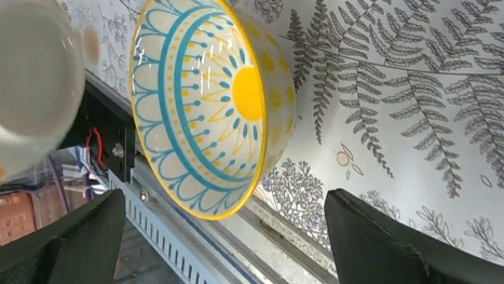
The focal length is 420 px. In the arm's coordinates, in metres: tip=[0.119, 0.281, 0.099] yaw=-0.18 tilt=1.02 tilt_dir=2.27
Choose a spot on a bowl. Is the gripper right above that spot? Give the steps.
Bowl: pixel (213, 96)
Where the gripper would land: (372, 149)
Gap right in the picture ~ -0.106 m
Gap up in the picture ~ 0.012 m
Picture right, in the arm's axes = (cos(yaw), sin(yaw)) = (cos(-0.18), sin(-0.18)) = (0.984, -0.179)
Picture up, in the arm's axes = (-sin(yaw), cos(yaw)) = (0.179, 0.984)
Move = gap right * picture right + gap up * picture up = -0.106 * (0.984, -0.179) + 0.012 * (0.179, 0.984) = (-0.102, 0.031) m
Goal = tip + move = (0.119, 0.281) + (-0.102, 0.031) = (0.017, 0.312) m
Distance to move = sqrt((-0.102)**2 + 0.031**2) = 0.107 m
Lined up (within 0.02 m)? 0.107 >= 0.02, so no
